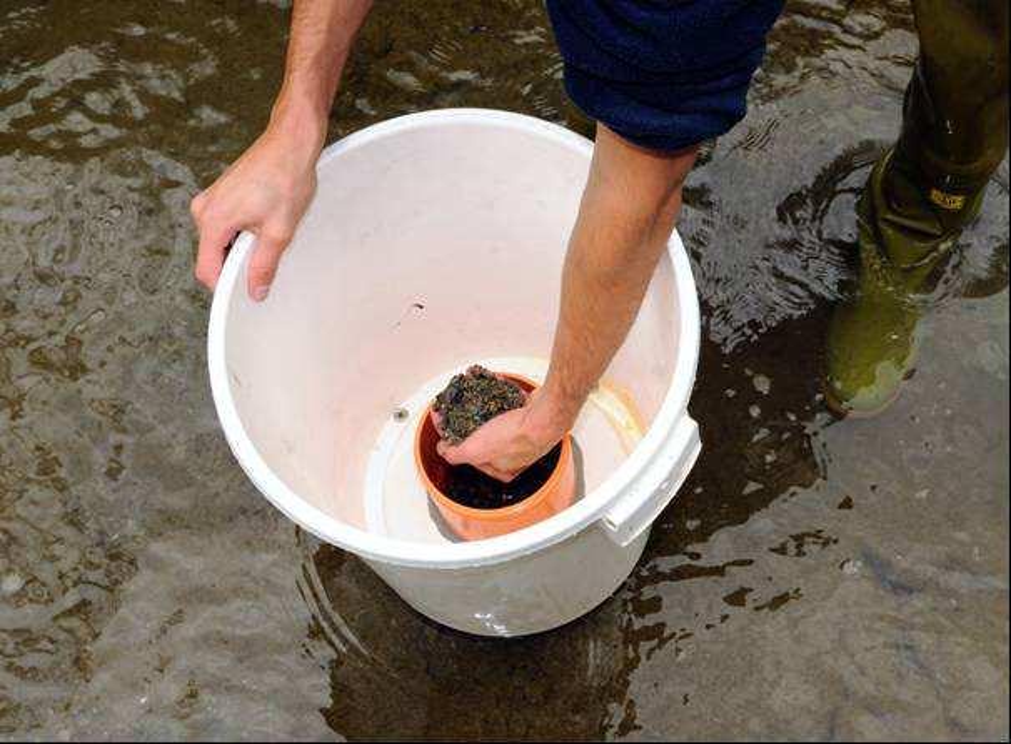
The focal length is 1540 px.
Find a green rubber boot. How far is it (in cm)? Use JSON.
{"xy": [888, 289], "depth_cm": 155.0}
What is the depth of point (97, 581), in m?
1.455
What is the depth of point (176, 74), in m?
1.730
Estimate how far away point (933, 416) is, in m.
1.485
